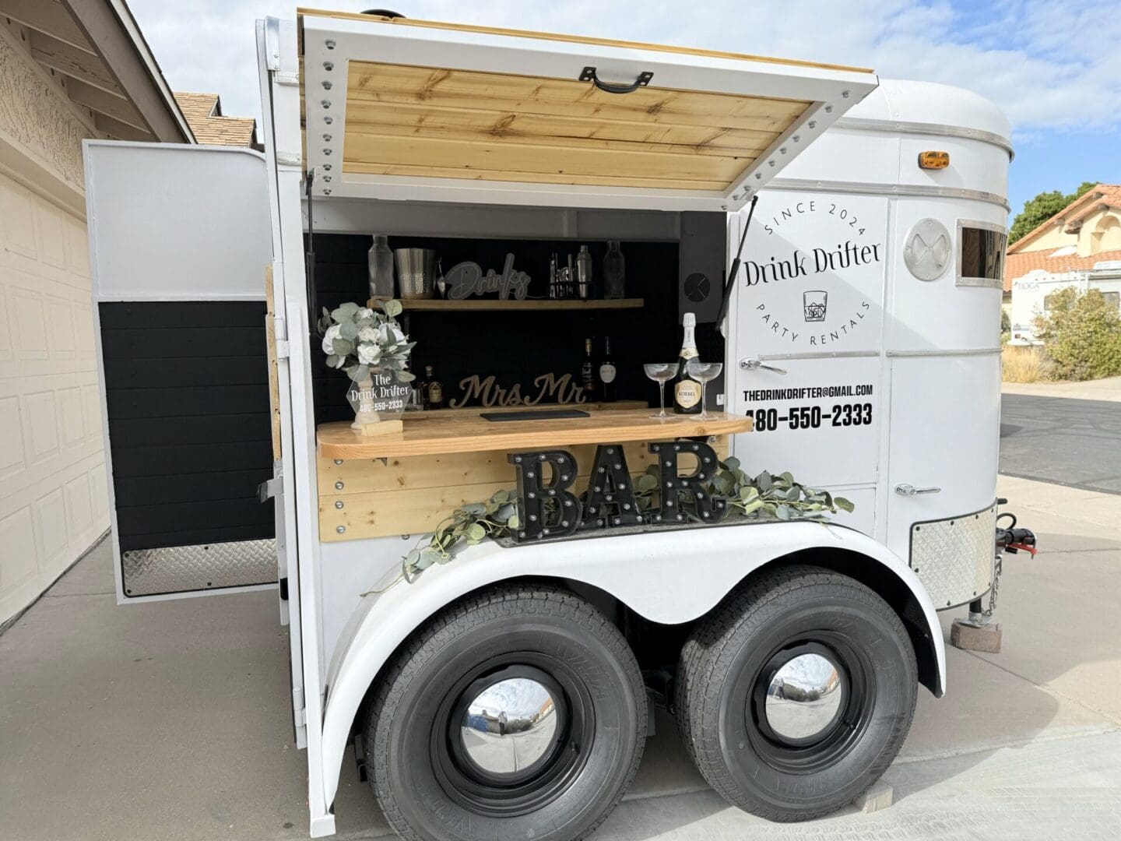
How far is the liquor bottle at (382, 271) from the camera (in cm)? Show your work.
Edge pixels: (379, 234), (382, 300)
Actual size ≈ 27.6 cm
Size in the image = √((382 − 379)² + (300 − 234)²) = 66 px
Focal length ≈ 780 px
Distance = focal length × actual size ÷ size in the image = 780 × 27.6 ÷ 66 = 326.2 cm
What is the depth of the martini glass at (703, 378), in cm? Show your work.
Edge pixels: (720, 362), (702, 417)
Actual size ≈ 19.7 cm
Size in the image = √((720 − 702)² + (417 − 362)²) = 58 px
Distance = focal length × actual size ÷ size in the image = 780 × 19.7 ÷ 58 = 264.9 cm
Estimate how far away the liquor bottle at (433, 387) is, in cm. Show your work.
Edge pixels: (429, 365), (433, 409)
Actual size ≈ 20.3 cm
Size in the image = √((433 − 429)² + (409 − 365)²) = 44 px
Distance = focal length × actual size ÷ size in the image = 780 × 20.3 ÷ 44 = 359.9 cm
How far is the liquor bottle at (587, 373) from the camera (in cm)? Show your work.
Edge pixels: (586, 338), (588, 402)
Actual size ≈ 31.4 cm
Size in the image = √((588 − 586)² + (402 − 338)²) = 64 px
Distance = focal length × actual size ÷ size in the image = 780 × 31.4 ÷ 64 = 382.7 cm
